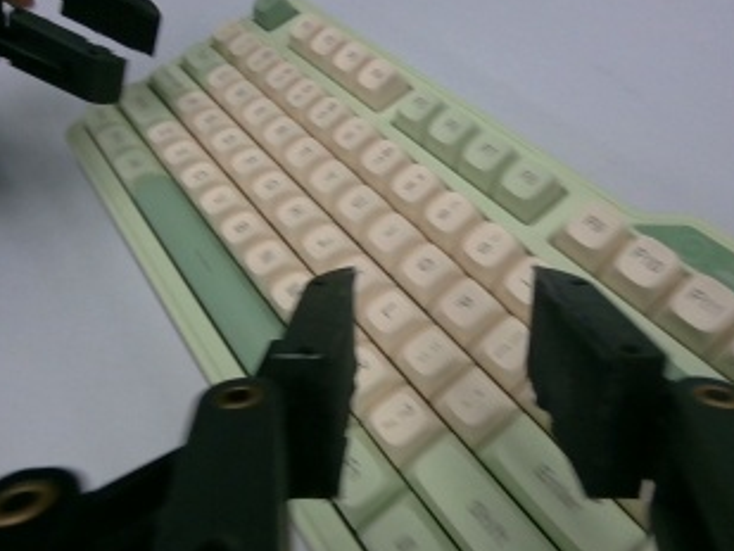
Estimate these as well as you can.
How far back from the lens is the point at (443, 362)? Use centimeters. 14.9 centimeters.
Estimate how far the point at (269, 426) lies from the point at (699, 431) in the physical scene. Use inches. 2.1 inches.
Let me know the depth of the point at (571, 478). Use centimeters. 12.5 centimeters.
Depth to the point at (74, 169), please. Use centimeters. 28.2 centimeters.
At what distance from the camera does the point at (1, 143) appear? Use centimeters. 30.8 centimeters.
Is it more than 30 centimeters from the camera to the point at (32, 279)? No.
